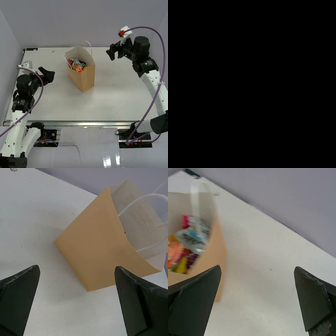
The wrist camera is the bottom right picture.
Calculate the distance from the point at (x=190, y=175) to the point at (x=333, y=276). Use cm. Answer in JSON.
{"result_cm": 87.3}

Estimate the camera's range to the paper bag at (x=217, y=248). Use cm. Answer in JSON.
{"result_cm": 36.4}

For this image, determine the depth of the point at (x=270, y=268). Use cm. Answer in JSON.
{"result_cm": 53.4}

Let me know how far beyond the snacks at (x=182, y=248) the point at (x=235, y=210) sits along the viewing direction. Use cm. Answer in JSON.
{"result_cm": 32.6}

